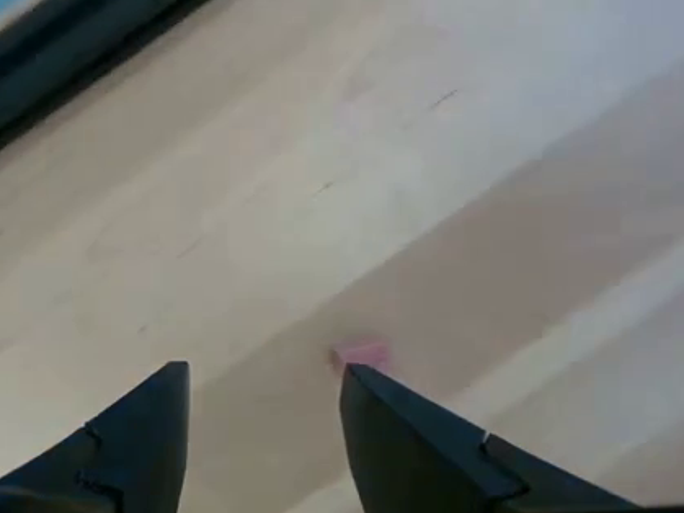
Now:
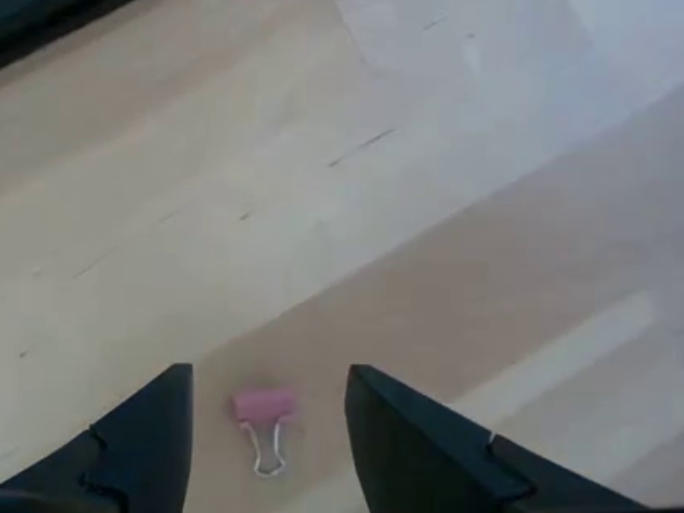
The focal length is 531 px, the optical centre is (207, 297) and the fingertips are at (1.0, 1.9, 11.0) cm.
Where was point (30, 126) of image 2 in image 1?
[135, 124]
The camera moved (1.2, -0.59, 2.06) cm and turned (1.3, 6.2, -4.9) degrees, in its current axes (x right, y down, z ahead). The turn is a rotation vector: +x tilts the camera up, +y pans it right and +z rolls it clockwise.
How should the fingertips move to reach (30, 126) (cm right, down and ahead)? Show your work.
Same point in image 1: (135, 124)
Lens distortion: small
Corrected for the turn = (135, 124) rotated by (-1.3, -6.2, 4.9) degrees = (91, 126)
Disparity in x = 91 - 30 = 61 px
Pixels from centre = 91 - 207 = -116 px
Depth = (focal length × move right - pixels from centre × move ahead) / disparity = (531 × 1.2 - (-116) × 2.06) / 61 = (637.2 - (-238.96)) / 61 = 876.16 / 61 = 14.4 cm
Right of the camera = (x - centre x) × depth / focal length = (30 - 207) × 14.4 / 531 = -4.8 cm
Down from the camera = (y - centre y) × depth / focal length = (126 - 297) × 14.4 / 531 = -4.6 cm
From the fingertips = (right, down, depth) - fingertips = (-4.8, -4.6, 14.4) - (1.0, 1.9, 11.0) = (-5.8, -6.5, 3.4) cm
Between the fingers? no
